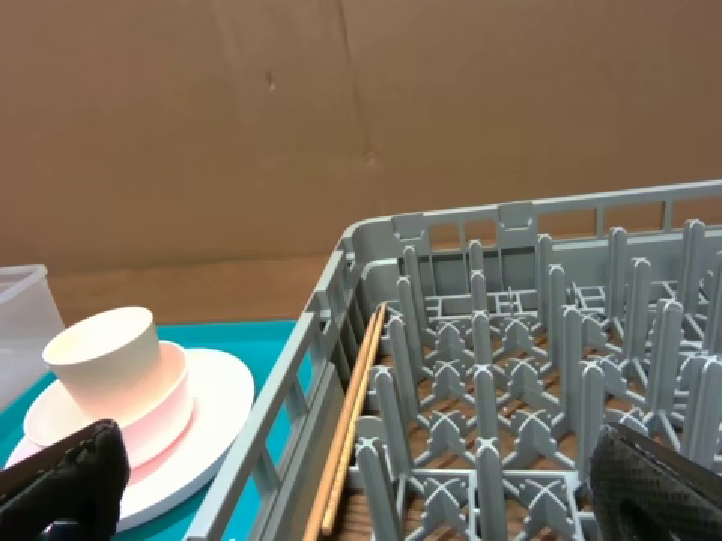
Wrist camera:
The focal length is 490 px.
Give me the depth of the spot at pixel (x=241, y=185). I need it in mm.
662 mm
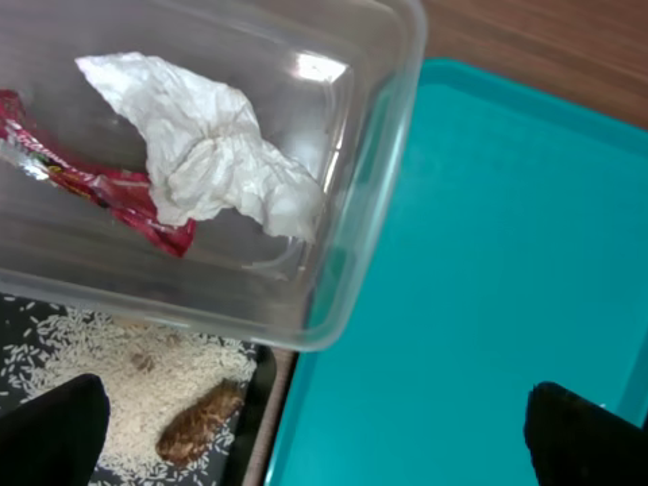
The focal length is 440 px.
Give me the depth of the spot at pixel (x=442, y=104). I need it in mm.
323 mm
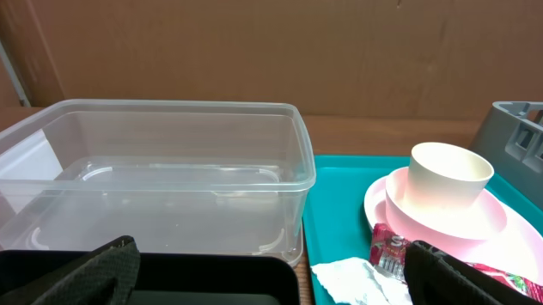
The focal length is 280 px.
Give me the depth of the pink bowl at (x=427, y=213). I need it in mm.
289 mm
